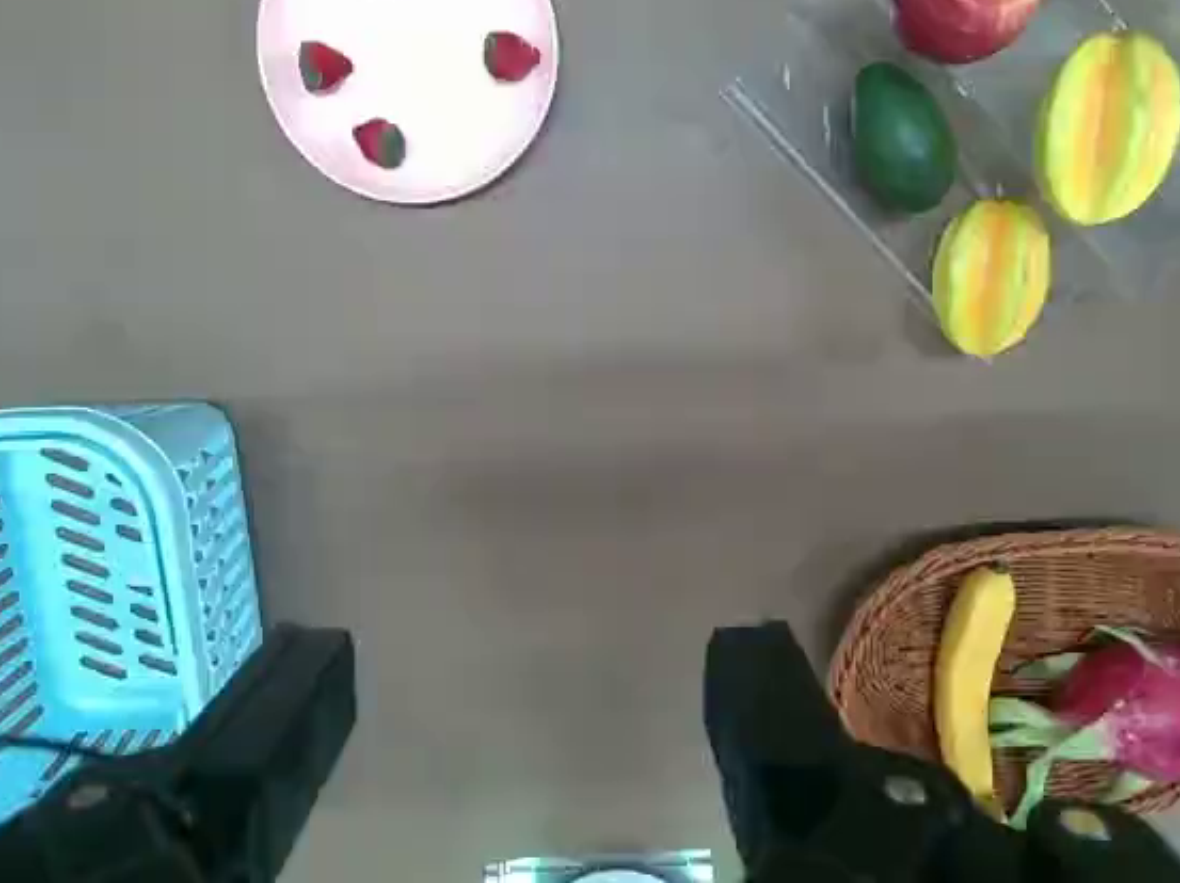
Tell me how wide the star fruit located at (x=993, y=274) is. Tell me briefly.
Close to 7.3 centimetres.
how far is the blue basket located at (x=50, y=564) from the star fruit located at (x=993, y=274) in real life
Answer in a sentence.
It's about 70.8 centimetres.
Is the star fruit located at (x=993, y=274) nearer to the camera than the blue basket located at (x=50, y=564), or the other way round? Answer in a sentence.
The star fruit is nearer the lens.
